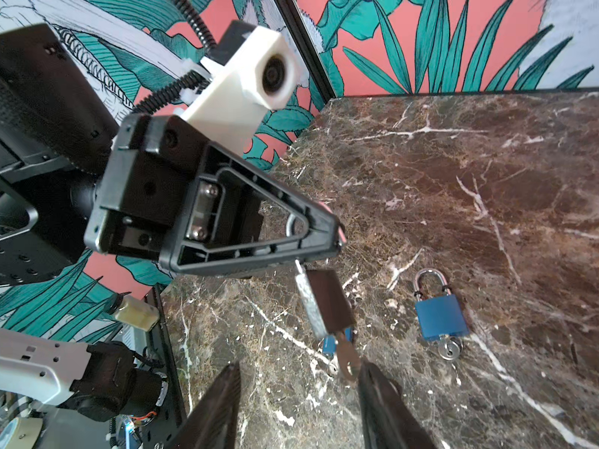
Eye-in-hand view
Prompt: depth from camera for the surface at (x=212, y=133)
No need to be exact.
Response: 16cm

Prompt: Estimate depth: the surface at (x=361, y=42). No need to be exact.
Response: 59cm

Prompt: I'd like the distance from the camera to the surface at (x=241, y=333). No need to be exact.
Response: 43cm

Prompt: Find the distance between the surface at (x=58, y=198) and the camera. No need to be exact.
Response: 18cm

